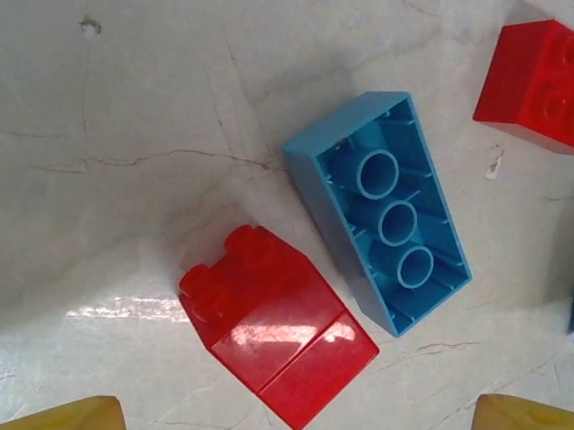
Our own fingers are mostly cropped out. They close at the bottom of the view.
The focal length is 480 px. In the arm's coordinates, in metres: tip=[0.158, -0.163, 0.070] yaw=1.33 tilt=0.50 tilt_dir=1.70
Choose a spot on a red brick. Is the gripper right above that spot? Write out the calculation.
Red brick: pixel (275, 334)
Going straight down, the gripper lands at: (251, 365)
Gap right in the picture: about 0.006 m
Gap up in the picture: about 0.007 m
Picture right, in the arm's axes = (cos(yaw), sin(yaw)) = (cos(1.33), sin(1.33)) = (0.238, 0.971)
Picture up, in the arm's axes = (-sin(yaw), cos(yaw)) = (-0.971, 0.238)
Move = gap right * picture right + gap up * picture up = 0.006 * (0.238, 0.971) + 0.007 * (-0.971, 0.238) = (-0.005, 0.007) m
Goal = tip + move = (0.158, -0.163) + (-0.005, 0.007) = (0.153, -0.156) m
Distance to move = sqrt((-0.005)^2 + 0.007^2) = 0.009 m
Lined up (within 0.02 m)? 0.009 < 0.02, so yes
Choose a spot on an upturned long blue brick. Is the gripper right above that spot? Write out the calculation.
Upturned long blue brick: pixel (378, 209)
Going straight down, the gripper lands at: (251, 365)
Gap right in the picture: about 0.042 m
Gap up in the picture: about 0.032 m
Picture right, in the arm's axes = (cos(yaw), sin(yaw)) = (cos(1.33), sin(1.33)) = (0.238, 0.971)
Picture up, in the arm's axes = (-sin(yaw), cos(yaw)) = (-0.971, 0.238)
Move = gap right * picture right + gap up * picture up = 0.042 * (0.238, 0.971) + 0.032 * (-0.971, 0.238) = (-0.021, 0.048) m
Goal = tip + move = (0.158, -0.163) + (-0.021, 0.048) = (0.137, -0.115) m
Distance to move = sqrt((-0.021)^2 + 0.048^2) = 0.052 m
Lined up (within 0.02 m)? 0.052 >= 0.02, so no
